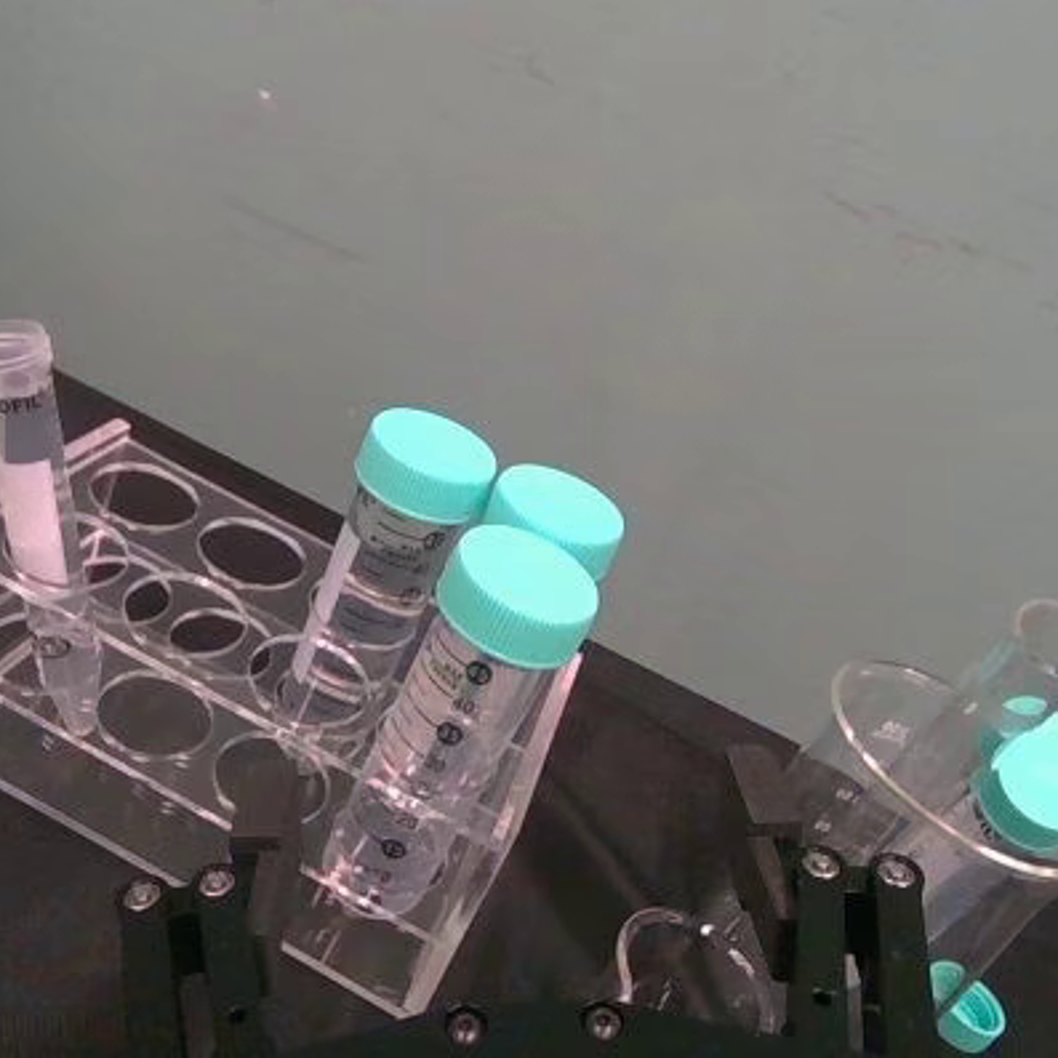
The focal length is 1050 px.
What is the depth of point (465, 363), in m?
0.799
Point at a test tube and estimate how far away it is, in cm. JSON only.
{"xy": [9, 358], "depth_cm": 23.3}
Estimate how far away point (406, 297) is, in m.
0.793
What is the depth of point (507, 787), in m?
0.242
